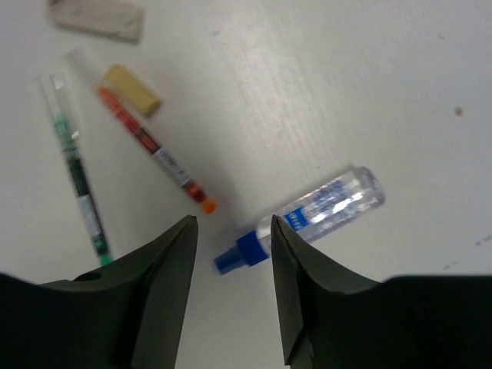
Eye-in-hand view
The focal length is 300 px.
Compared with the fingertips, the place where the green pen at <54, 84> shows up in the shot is higher.
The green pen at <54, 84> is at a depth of 20.0 centimetres.
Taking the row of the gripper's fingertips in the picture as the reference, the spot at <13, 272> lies below it.
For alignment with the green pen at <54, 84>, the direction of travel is left.
